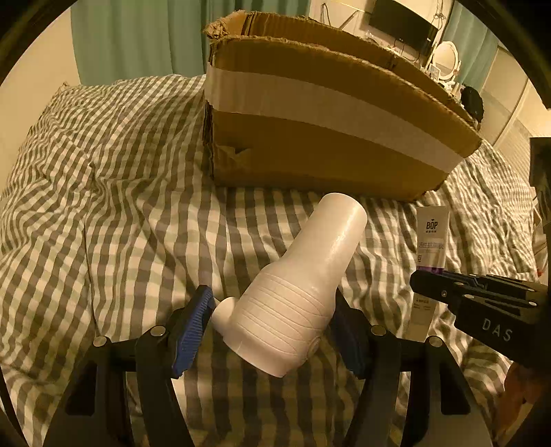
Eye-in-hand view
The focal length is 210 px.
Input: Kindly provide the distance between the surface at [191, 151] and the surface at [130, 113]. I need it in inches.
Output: approx. 7.3 inches
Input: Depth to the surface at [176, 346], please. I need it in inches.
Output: approx. 2.5 inches
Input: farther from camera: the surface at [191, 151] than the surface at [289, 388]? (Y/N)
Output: Y
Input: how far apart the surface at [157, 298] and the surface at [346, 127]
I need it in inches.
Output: approx. 6.8 inches
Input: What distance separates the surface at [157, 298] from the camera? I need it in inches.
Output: approx. 4.8 inches
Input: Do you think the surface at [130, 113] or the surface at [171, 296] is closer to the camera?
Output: the surface at [171, 296]
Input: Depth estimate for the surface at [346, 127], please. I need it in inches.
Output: approx. 5.0 inches
